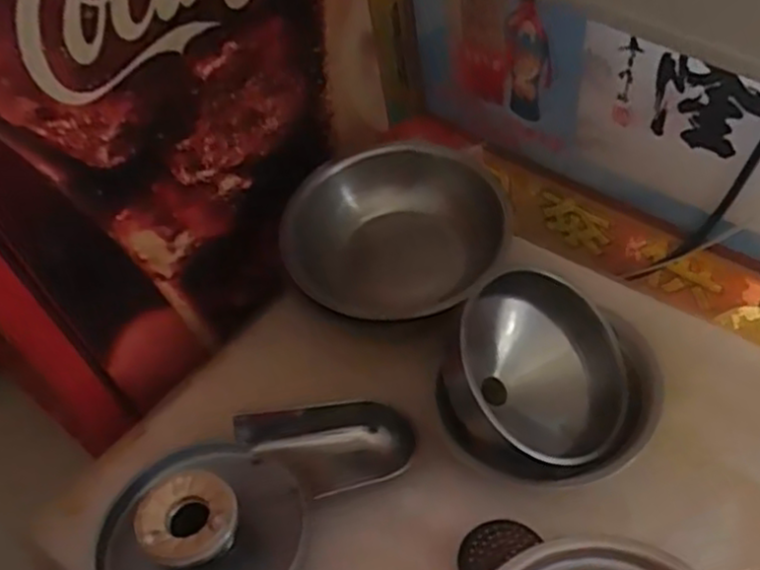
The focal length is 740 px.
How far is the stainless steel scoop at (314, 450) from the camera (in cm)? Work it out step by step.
Endpoints: (239, 446), (412, 425)
Physical size ≈ 22.4 cm
Size in the image = √((412 − 239)² + (446 − 425)²) = 174 px
Distance from the camera = focal length × physical size / size in the image = 740 × 22.4 / 174 = 95.3 cm
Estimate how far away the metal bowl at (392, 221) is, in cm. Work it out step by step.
Endpoints: (280, 231), (507, 231)
Physical size ≈ 31.6 cm
Size in the image = 507 − 280 = 227 px
Distance from the camera = focal length × physical size / size in the image = 740 × 31.6 / 227 = 103.0 cm
